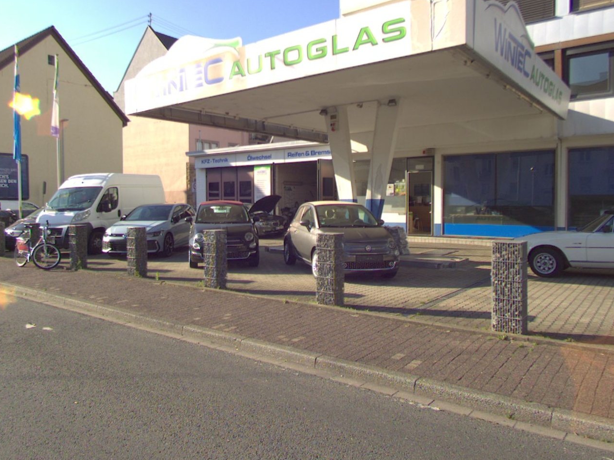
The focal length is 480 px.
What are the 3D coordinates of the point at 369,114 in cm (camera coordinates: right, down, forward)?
(180, -331, 1432)

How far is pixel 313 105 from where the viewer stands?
1284 centimetres

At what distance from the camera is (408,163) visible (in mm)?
18174

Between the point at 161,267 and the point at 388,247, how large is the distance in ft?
17.4

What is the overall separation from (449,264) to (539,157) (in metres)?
6.83

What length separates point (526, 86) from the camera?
392 inches

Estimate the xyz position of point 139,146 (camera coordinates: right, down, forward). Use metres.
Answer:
(-16.00, -7.79, 44.33)

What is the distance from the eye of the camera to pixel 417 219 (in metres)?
20.4

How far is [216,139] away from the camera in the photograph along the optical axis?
142 feet

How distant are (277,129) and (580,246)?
9653mm

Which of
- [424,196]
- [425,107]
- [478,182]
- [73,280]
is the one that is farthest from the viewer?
[424,196]

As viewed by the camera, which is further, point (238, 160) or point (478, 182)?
point (238, 160)

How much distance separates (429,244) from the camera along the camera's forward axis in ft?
54.1

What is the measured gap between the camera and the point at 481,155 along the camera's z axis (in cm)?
1683

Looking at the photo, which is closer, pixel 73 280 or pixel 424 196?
pixel 73 280

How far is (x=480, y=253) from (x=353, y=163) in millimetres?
4354

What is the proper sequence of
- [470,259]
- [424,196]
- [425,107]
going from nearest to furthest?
1. [470,259]
2. [425,107]
3. [424,196]

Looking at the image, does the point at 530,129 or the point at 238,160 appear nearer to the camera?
the point at 530,129

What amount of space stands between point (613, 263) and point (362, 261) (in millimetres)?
4481

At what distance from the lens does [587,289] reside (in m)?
8.44

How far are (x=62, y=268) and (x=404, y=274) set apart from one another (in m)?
7.76

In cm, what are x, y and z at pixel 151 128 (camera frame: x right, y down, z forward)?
(-1446, -922, 4319)

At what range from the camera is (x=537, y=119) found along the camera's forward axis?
49.7ft
